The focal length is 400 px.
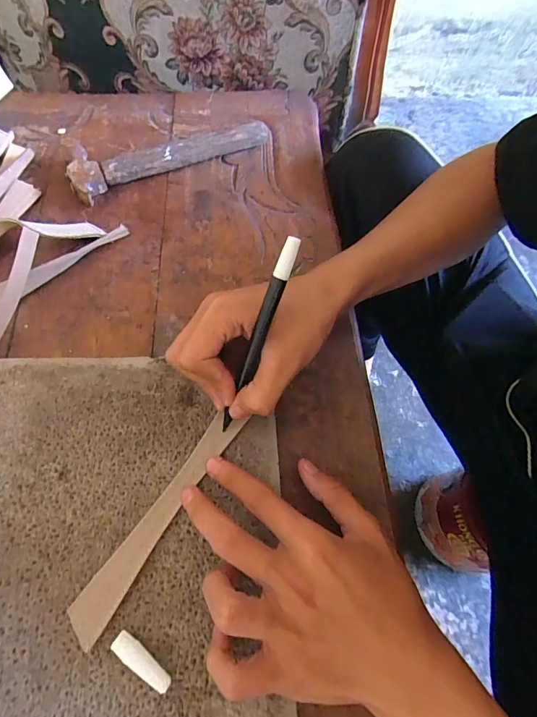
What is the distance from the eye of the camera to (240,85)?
19.92 inches

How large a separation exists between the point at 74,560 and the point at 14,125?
1.535 ft

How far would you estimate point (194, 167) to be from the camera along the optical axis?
421 millimetres

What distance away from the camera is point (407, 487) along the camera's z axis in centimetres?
70.1

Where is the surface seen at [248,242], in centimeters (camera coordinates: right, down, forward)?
(-2.0, -11.1, 38.4)

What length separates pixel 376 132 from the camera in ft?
1.43

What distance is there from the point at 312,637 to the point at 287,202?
0.36 m

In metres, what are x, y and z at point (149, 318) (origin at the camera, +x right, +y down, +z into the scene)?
(-0.103, -0.035, 0.341)

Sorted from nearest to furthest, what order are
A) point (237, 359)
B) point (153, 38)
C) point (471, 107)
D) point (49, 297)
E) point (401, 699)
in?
1. point (401, 699)
2. point (237, 359)
3. point (49, 297)
4. point (153, 38)
5. point (471, 107)

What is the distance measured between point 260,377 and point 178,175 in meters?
0.28

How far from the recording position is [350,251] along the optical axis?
1.007 feet

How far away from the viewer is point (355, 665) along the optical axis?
21.3 cm

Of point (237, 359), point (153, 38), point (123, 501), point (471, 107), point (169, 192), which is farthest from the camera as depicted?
point (471, 107)

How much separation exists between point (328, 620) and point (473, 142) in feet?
4.46

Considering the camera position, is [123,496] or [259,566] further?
[123,496]

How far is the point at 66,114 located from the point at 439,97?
1.22m

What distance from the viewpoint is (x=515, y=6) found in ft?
3.61

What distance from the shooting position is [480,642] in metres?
0.61

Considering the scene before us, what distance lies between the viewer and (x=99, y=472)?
266mm

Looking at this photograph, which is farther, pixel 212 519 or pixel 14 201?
pixel 14 201

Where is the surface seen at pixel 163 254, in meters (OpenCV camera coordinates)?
(-0.100, -0.098, 0.372)

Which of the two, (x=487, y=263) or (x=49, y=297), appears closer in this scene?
(x=49, y=297)

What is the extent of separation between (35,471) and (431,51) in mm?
1445
